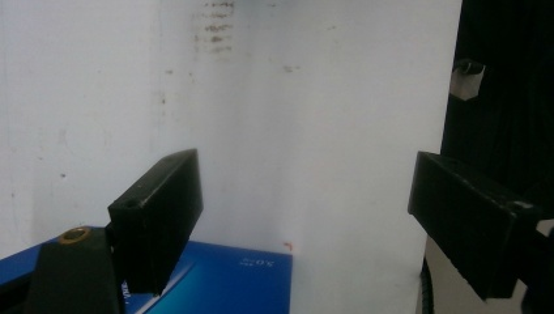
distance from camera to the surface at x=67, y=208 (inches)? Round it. 13 inches
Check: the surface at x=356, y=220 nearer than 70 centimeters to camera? Yes
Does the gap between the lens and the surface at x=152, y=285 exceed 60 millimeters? Yes
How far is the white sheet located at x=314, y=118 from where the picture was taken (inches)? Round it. 12 inches
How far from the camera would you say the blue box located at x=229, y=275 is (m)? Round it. 0.26 meters
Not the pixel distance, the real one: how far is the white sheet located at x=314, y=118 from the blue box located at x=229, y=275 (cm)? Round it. 17 centimeters
